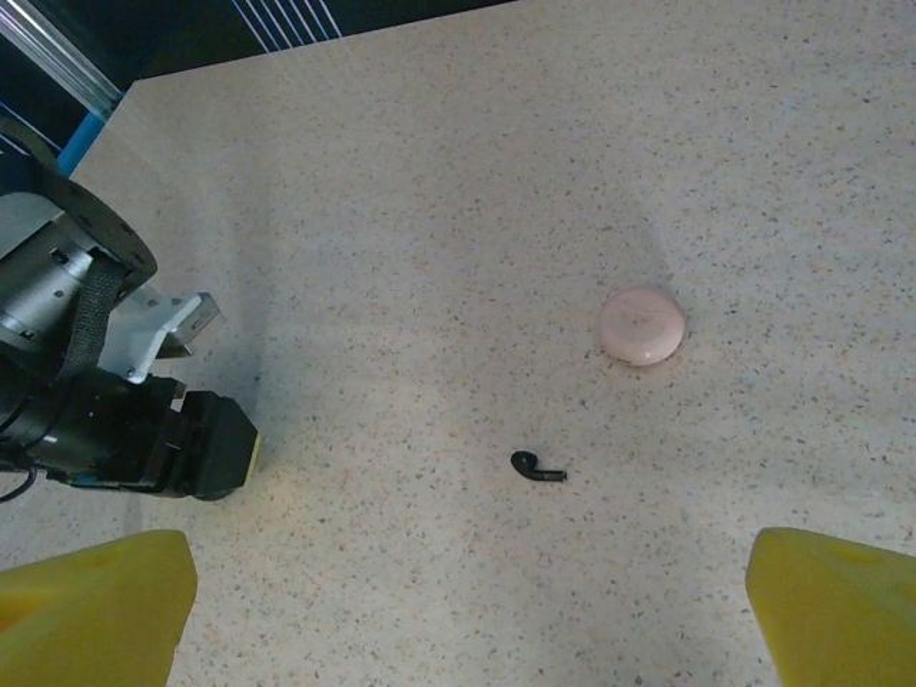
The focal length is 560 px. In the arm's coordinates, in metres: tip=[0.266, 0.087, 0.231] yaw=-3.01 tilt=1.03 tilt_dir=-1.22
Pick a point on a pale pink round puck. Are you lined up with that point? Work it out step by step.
Pale pink round puck: at (640, 321)
Going straight down, the gripper lands at: (622, 636)
Offset right in the picture ≈ 0.036 m
Offset up in the picture ≈ 0.161 m
Picture right, in the arm's axes = (cos(yaw), sin(yaw)) = (cos(-3.01), sin(-3.01)) = (-0.991, -0.131)
Picture up, in the arm's axes = (-sin(yaw), cos(yaw)) = (0.131, -0.991)
Move = offset right * picture right + offset up * picture up = 0.036 * (-0.991, -0.131) + 0.161 * (0.131, -0.991) = (-0.015, -0.164) m
Target = tip + move = (0.266, 0.087) + (-0.015, -0.164) = (0.251, -0.077) m
Length of the move = sqrt((-0.015)^2 + (-0.164)^2) = 0.165 m
Lined up (within 0.02 m)? 0.165 >= 0.02, so no
